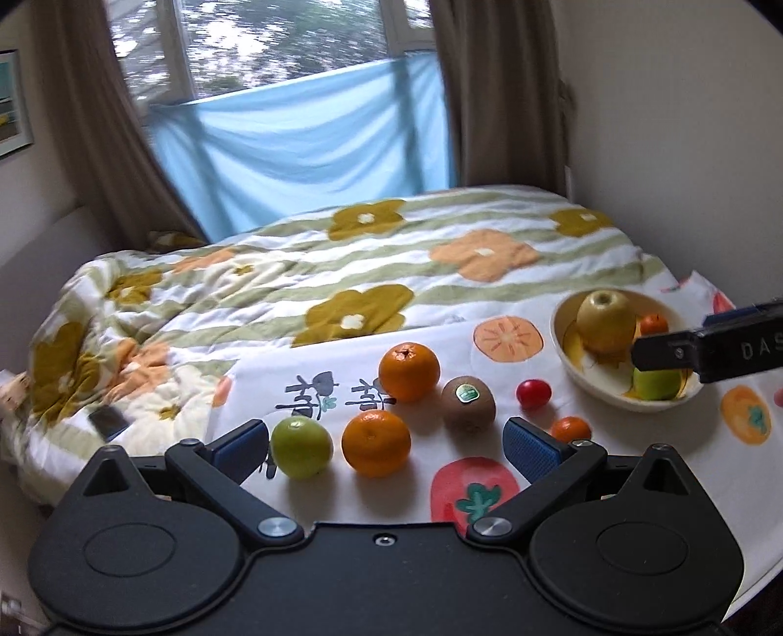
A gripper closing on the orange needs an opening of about 0.06 meters.
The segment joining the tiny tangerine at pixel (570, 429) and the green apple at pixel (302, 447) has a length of 0.23 meters.
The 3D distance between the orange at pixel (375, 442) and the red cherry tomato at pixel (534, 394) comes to 0.16 meters.
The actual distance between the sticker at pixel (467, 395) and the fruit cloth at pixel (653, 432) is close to 0.20 meters.
